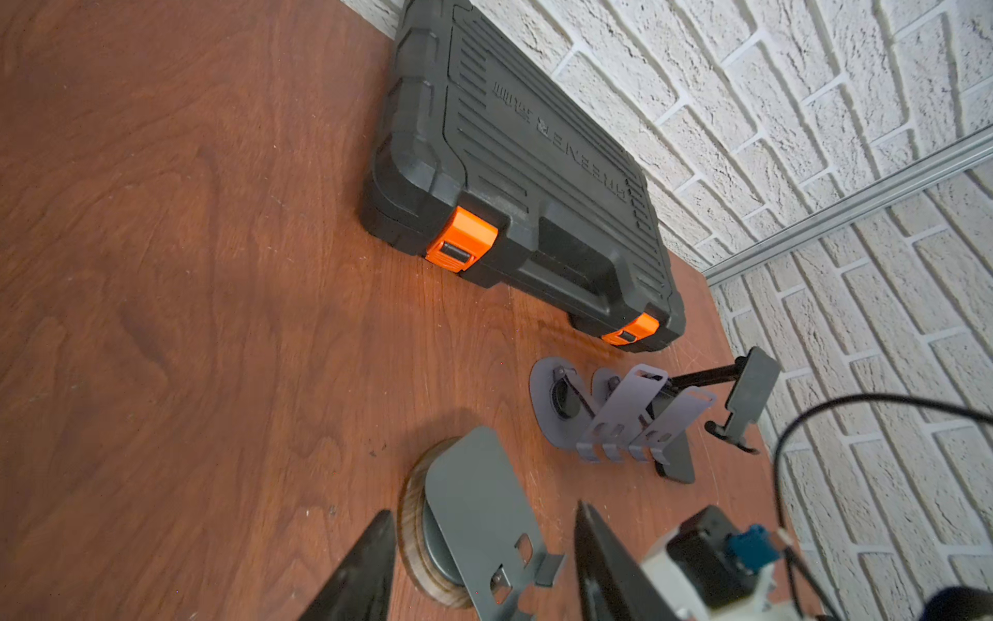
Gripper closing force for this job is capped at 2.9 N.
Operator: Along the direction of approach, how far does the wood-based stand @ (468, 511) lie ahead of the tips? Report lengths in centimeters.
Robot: 7.6
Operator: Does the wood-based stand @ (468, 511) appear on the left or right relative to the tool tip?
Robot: left
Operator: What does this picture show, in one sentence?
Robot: A gripper's view of a wooden tabletop holding a black carrying case and a few small device stands, beside a white brick wall.
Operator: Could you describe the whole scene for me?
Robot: A reddish-brown wooden table stands against a white brick wall, with a black hard case with orange latches lying on it near the wall. Several phone or tablet style stands are on the table, including a grey one on a round wooden base close to the gripper. Dark gripper fingers show at the bottom edge, and a black cable and some blurry equipment are at the lower right.
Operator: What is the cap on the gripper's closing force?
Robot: 2.9 N
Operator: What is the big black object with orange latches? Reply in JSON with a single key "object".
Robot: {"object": "hard plastic tool case"}
